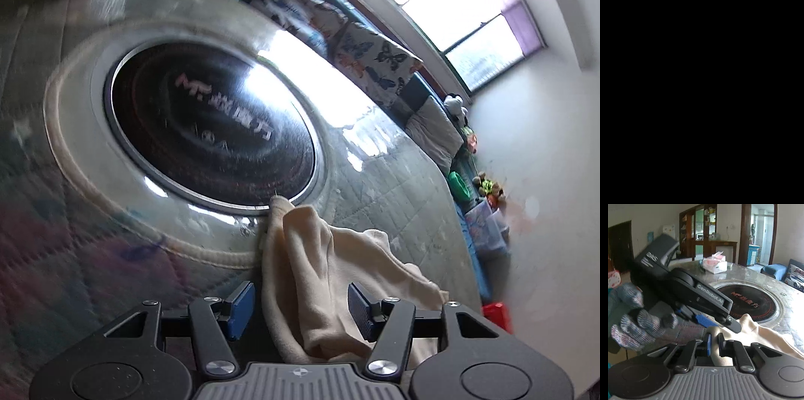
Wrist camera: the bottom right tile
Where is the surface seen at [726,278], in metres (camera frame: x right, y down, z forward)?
(0.100, -0.118, 0.537)

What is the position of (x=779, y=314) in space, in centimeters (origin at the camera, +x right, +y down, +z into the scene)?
(22.7, 3.5, 29.5)

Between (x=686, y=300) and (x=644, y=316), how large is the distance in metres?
0.06

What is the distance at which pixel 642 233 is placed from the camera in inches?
128.61

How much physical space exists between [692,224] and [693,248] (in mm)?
1198

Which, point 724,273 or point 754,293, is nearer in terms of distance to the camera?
point 754,293

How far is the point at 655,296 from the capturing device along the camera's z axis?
0.14 m

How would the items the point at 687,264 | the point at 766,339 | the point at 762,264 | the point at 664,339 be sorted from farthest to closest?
the point at 762,264, the point at 687,264, the point at 664,339, the point at 766,339

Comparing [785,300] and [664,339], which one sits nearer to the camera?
[664,339]

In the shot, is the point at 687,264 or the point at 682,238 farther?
the point at 682,238

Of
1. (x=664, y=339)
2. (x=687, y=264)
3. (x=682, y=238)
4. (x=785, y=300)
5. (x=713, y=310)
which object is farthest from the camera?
(x=682, y=238)

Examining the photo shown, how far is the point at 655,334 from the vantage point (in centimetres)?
12.6

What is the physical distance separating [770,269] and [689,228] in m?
4.06

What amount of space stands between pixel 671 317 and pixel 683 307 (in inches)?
2.10

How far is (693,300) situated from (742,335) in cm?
13.5

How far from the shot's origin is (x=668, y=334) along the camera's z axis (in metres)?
0.25

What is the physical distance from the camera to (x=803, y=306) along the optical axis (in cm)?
32.6

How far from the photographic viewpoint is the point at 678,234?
426.6 centimetres

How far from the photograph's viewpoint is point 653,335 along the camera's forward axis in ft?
0.41

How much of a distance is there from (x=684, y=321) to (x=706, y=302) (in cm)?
16.3

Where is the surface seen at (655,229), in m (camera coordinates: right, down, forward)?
(-2.064, -2.941, 3.490)

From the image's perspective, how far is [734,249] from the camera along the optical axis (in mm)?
2524

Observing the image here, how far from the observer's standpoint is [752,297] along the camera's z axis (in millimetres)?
388
